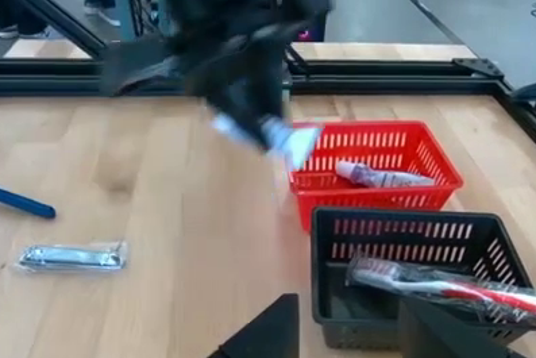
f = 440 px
To place the black basket at pixel (416,270) at the tube at pixel (293,142), the robot would have to move it horizontally to the left in the image.
Looking at the image, the tube at pixel (293,142) is positioned relative to the black basket at pixel (416,270) in this vertical direction: up.
